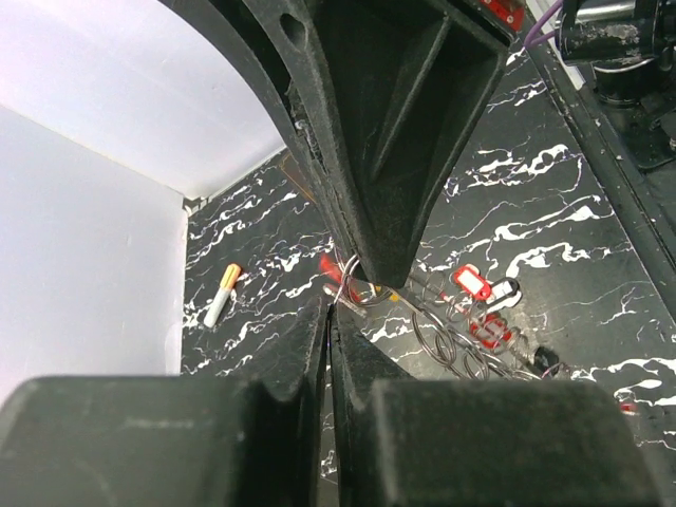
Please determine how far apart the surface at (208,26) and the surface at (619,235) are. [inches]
15.8 inches
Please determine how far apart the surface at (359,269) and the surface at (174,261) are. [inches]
31.4 inches
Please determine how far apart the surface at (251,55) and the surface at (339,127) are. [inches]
1.5 inches
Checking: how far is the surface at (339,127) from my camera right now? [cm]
11.3 centimetres
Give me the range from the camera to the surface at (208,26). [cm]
12.7 centimetres
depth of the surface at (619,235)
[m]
0.382 metres
